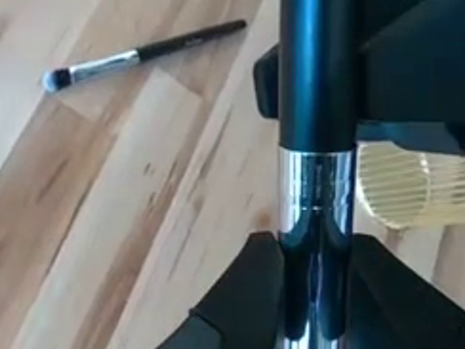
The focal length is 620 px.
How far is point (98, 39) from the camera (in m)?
0.33
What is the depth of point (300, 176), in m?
0.10
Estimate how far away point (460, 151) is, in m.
0.17
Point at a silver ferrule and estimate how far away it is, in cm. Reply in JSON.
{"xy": [122, 60], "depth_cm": 33.7}
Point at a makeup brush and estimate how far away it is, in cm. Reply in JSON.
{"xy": [313, 50], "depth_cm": 9.2}
